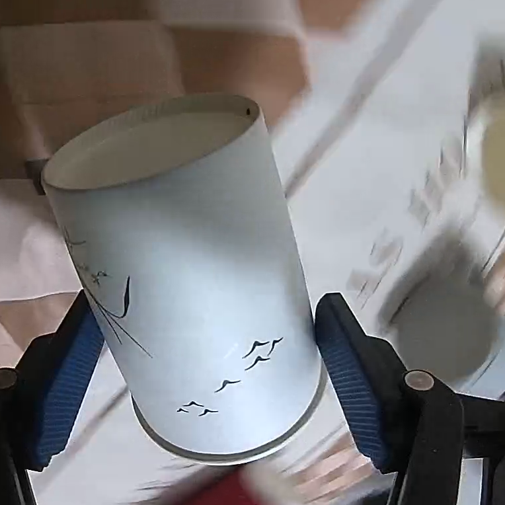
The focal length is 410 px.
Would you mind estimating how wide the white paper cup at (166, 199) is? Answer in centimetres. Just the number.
5.3
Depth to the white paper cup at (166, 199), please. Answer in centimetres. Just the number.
7.9
